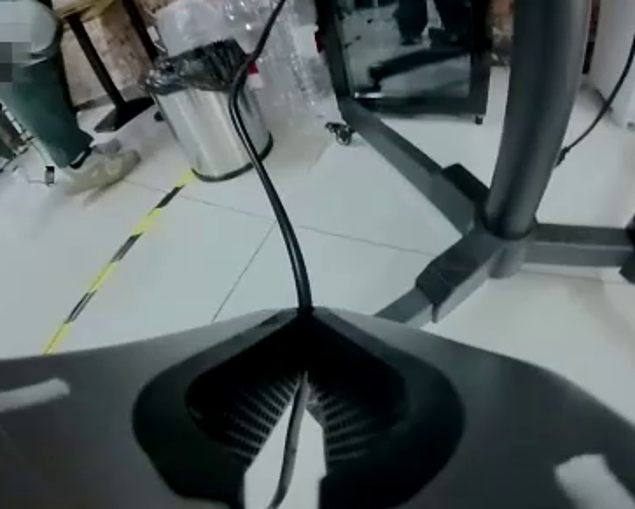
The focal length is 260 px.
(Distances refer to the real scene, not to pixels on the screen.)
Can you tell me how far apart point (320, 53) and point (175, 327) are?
67.5 centimetres

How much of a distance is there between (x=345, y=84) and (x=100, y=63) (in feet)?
5.667

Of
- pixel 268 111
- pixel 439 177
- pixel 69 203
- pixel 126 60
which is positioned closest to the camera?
pixel 439 177

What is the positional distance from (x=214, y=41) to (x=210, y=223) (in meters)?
0.463

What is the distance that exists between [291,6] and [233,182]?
0.439 meters

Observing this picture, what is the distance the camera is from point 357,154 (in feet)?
1.764

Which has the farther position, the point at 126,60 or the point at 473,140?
the point at 126,60

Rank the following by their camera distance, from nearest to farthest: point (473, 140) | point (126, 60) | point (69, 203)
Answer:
1. point (473, 140)
2. point (69, 203)
3. point (126, 60)

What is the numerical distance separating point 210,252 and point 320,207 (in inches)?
8.69

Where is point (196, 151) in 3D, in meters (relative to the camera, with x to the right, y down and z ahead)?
(-0.281, -0.227, 0.541)

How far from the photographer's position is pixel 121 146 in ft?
3.079

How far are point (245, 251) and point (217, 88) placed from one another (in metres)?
0.310

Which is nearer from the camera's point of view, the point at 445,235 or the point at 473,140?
the point at 445,235

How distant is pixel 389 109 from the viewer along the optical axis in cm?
56.6

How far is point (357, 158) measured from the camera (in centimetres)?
53.2

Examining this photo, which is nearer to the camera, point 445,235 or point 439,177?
point 439,177

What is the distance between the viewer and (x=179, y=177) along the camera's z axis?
651 mm

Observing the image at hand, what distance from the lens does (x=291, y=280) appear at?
1.345 feet

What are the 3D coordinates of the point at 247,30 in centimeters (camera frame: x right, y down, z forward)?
(-15.7, -48.2, 43.2)

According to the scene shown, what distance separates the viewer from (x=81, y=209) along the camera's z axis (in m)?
0.698

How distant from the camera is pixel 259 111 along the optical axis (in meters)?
0.588

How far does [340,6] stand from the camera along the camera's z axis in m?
0.393

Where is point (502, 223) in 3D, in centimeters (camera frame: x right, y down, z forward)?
(17.0, -2.1, 21.5)
